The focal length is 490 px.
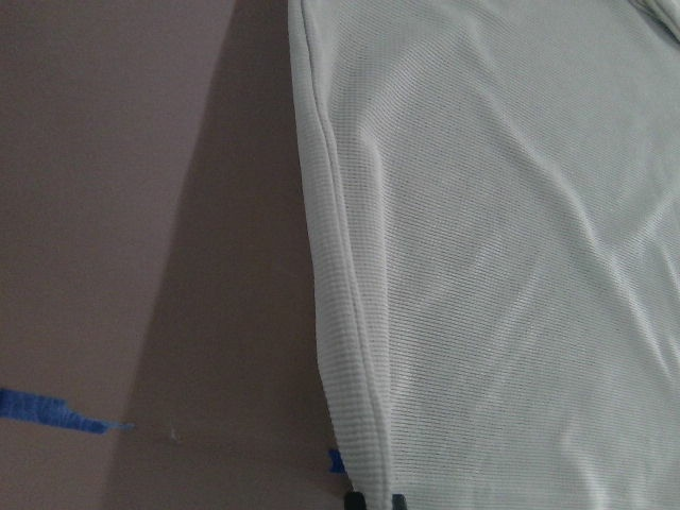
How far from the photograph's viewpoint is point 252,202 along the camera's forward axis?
22.3 cm

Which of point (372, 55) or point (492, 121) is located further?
point (492, 121)

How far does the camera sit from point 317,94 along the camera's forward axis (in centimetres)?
22.2

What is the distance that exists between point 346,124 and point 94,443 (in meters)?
0.178

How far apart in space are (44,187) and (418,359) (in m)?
0.186

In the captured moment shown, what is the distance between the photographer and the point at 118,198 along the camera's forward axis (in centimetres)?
19.9

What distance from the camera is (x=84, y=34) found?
198 mm

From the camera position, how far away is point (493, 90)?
0.285 m

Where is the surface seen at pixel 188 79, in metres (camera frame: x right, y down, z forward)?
(-0.066, -0.078, 0.214)

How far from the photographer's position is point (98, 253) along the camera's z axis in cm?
19.5

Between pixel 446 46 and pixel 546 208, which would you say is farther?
pixel 546 208

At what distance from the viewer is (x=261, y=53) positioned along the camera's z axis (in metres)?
0.230

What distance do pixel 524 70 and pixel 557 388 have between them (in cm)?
19.3

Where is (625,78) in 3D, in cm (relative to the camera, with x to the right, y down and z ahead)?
(19.7, -12.5, 34.1)

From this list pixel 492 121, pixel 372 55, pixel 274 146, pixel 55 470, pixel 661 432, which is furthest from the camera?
pixel 661 432

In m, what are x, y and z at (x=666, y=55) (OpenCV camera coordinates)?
(0.243, -0.151, 0.365)

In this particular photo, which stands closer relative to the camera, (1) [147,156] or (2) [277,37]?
(1) [147,156]

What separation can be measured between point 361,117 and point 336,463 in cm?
17.0

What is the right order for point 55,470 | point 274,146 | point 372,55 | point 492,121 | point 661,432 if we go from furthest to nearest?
point 661,432 > point 492,121 > point 372,55 > point 274,146 > point 55,470

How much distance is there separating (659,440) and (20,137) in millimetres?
409

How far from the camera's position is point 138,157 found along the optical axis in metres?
0.204

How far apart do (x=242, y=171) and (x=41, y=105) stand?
81 mm

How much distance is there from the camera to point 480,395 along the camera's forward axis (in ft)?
0.895
